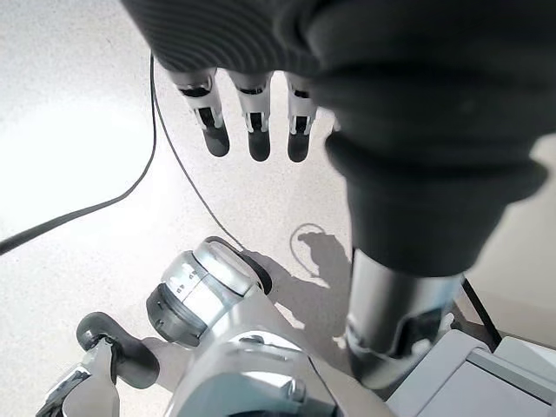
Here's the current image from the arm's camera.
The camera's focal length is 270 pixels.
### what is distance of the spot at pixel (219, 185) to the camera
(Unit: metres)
Depth: 0.639 metres.

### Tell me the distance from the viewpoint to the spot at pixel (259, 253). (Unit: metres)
The camera is 0.670 metres from the spot at pixel (259, 253).

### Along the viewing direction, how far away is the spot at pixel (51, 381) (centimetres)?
The depth is 52.9 centimetres.

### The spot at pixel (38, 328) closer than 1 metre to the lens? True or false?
True

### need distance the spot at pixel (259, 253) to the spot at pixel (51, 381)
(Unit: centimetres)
approx 48.9 centimetres

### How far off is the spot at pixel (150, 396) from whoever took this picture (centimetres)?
57.9 centimetres from the camera.

